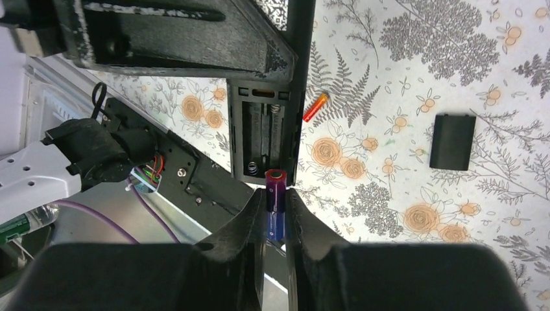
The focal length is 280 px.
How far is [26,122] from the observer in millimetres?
590

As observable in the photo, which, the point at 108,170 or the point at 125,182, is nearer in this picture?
the point at 108,170

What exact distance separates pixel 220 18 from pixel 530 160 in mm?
355

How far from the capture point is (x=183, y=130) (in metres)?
0.450

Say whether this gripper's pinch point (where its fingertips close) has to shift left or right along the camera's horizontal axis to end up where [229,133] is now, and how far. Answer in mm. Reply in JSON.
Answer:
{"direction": "left", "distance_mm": 25}

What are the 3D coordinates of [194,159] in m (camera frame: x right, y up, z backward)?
(-0.133, -0.001, -0.448)

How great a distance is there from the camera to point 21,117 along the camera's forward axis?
58.8 cm

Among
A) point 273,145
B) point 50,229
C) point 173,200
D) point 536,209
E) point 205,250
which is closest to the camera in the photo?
point 205,250

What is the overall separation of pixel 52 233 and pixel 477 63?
0.891m

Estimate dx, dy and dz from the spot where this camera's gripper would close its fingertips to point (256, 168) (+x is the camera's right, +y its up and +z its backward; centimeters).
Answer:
(-1.1, 1.3, -1.4)

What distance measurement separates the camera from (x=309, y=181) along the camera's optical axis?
39.7 cm

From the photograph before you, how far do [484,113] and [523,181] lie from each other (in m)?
0.089

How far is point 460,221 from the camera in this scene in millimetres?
341

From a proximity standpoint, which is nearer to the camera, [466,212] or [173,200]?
[466,212]

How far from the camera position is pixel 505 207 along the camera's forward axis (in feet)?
1.046

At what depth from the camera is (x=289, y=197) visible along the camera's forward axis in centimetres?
12.5

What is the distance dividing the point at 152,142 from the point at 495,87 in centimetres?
46.5

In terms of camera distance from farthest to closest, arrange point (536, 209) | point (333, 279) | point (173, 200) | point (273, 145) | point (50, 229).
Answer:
point (50, 229) → point (173, 200) → point (536, 209) → point (273, 145) → point (333, 279)

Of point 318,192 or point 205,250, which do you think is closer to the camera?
point 205,250

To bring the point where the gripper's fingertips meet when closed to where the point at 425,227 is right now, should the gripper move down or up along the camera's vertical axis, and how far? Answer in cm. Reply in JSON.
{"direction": "down", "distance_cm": 7.0}

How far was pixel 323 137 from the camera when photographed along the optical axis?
372mm

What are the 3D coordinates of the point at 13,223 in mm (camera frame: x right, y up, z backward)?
(-525, -129, -553)

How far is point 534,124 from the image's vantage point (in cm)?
28.9

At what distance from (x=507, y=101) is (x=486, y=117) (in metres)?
0.023

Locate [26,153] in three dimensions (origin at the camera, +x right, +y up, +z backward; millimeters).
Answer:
(-286, 5, -315)

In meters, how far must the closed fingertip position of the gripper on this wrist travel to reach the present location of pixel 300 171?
0.250

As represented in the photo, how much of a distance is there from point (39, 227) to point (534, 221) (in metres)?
0.860
